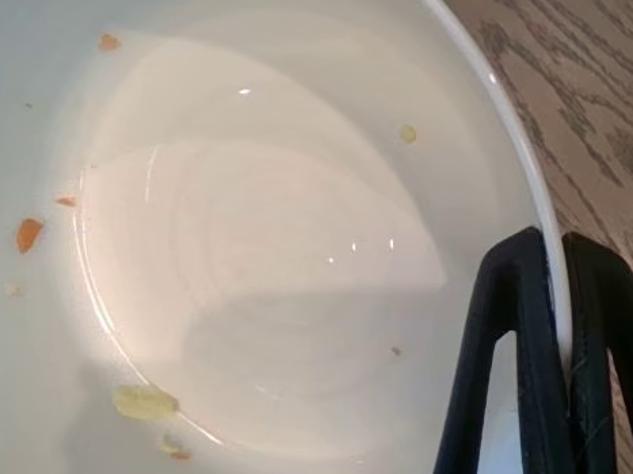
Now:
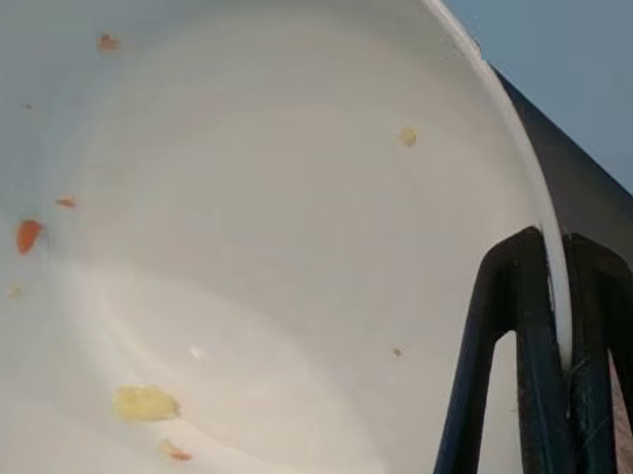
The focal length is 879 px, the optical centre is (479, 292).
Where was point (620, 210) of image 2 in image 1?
out of view
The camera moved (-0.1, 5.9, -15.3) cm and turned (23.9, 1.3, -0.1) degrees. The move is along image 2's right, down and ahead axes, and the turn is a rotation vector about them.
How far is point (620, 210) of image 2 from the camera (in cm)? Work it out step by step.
Match in image 1: out of view, so can't triangulate
Estimated depth ≈ 90.9 cm
